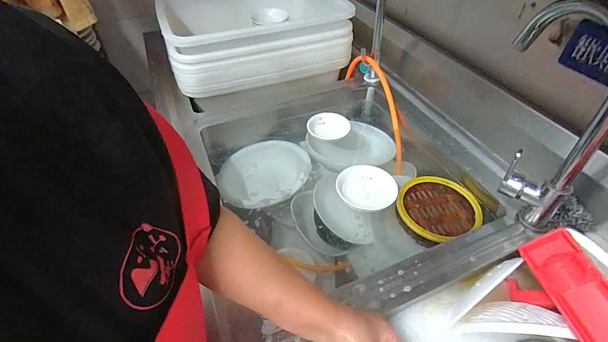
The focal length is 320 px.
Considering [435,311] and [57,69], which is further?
[435,311]

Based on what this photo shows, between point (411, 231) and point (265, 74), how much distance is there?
56.5 centimetres

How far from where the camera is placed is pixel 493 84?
68.2 cm

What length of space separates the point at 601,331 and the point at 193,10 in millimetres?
1222

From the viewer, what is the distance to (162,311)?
257mm

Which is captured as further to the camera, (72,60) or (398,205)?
(398,205)

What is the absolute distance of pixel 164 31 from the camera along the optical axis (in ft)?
2.68

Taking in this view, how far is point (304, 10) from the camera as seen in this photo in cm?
102.4

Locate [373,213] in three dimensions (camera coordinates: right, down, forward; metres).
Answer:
(0.144, 0.087, 0.663)

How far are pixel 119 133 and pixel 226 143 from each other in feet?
2.03

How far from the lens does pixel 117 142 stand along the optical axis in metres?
0.22

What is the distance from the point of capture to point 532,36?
51.9 centimetres

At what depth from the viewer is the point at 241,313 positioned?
479mm

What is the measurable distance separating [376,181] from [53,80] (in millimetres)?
625

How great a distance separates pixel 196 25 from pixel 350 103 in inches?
23.11

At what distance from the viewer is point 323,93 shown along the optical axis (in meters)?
0.92

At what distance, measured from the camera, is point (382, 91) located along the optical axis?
91.1 cm

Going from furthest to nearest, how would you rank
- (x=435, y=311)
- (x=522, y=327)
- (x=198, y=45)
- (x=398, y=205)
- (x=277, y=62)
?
1. (x=277, y=62)
2. (x=198, y=45)
3. (x=398, y=205)
4. (x=435, y=311)
5. (x=522, y=327)

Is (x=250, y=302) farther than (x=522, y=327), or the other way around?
(x=522, y=327)

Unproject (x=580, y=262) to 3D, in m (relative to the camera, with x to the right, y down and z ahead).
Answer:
(0.373, 0.123, 0.435)

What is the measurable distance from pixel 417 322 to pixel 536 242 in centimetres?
21.7

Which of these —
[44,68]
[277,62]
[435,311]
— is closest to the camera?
[44,68]

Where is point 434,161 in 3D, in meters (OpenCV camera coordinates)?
(0.315, -0.023, 0.780)
